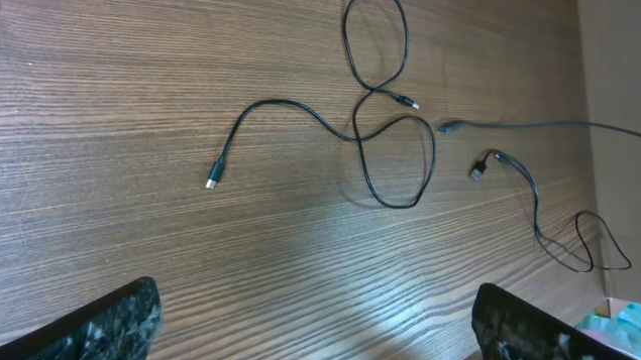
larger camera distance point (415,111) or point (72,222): point (415,111)
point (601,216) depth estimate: 707 millimetres
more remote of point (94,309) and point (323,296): point (323,296)
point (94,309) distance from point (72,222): 195 millimetres
